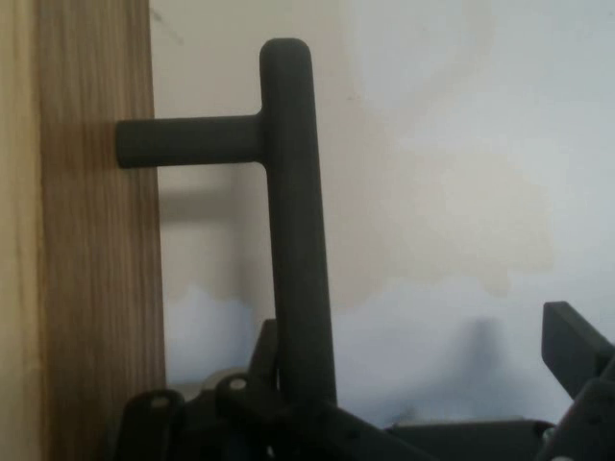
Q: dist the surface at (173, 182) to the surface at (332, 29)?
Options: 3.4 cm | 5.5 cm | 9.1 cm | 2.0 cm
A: 9.1 cm
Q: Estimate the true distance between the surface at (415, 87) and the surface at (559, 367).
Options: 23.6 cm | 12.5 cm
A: 12.5 cm
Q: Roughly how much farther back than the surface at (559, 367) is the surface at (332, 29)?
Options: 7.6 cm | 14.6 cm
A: 7.6 cm
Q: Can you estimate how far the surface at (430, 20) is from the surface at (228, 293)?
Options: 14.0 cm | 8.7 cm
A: 14.0 cm
